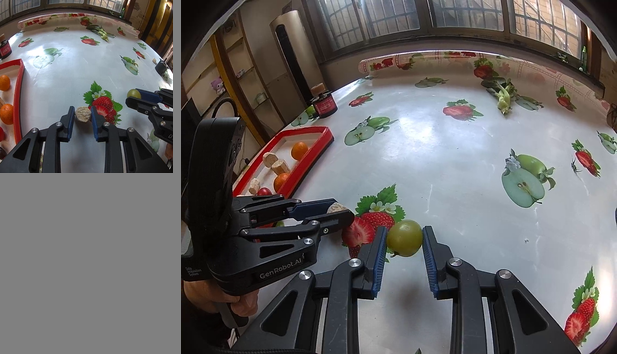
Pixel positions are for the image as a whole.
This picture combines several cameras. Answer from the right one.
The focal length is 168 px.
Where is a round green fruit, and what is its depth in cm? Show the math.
Location: (404, 238)
Edges: (404, 219), (404, 257)
Size in the image = 257 - 219 = 38 px
Real size: about 2.7 cm
Distance = focal length * real size / size in the image = 168 * 2.7 / 38 = 11.9 cm
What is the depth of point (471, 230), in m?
0.146
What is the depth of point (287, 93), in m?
1.444
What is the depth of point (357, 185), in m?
0.208
